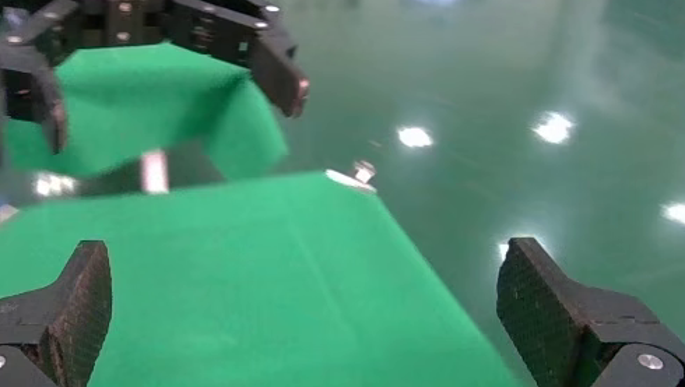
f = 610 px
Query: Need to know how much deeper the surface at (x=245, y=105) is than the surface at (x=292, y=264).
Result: It's 0.56 meters farther away.
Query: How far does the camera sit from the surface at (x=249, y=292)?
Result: It's roughly 0.73 meters from the lens.
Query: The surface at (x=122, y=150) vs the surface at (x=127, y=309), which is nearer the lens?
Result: The surface at (x=127, y=309) sits closer.
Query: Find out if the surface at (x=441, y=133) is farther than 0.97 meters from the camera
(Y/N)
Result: Y
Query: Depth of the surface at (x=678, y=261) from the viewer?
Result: The surface at (x=678, y=261) sits about 1.84 meters away.
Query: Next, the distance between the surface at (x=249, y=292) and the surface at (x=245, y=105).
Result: ~0.70 meters
